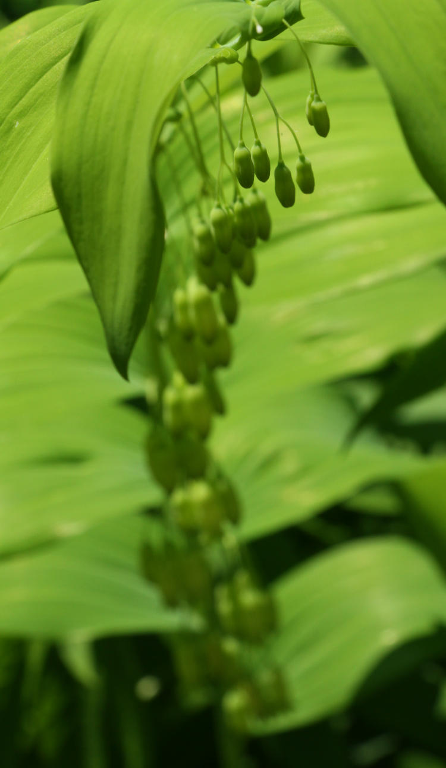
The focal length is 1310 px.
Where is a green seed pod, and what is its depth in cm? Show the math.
Pixel: (202, 310)
Opposite edges: (193, 277), (210, 341)
Span in pixels = √((210 − 193)² + (341 − 277)²) = 66 px
Actual span ≈ 1.3 cm
Depth = focal length × actual span ÷ span in pixels = 1310 × 1.3 ÷ 66 = 25.8 cm
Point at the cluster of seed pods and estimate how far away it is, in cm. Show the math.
Pixel: (193, 425)
Opposite edges: (230, 725), (235, 52)
Span in pixels = √((235 − 230)² + (725 − 52)²) = 673 px
Actual span ≈ 15.2 cm
Depth = focal length × actual span ÷ span in pixels = 1310 × 15.2 ÷ 673 = 29.6 cm
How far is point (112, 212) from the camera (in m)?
0.176
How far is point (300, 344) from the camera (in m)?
0.350
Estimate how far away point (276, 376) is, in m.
0.348
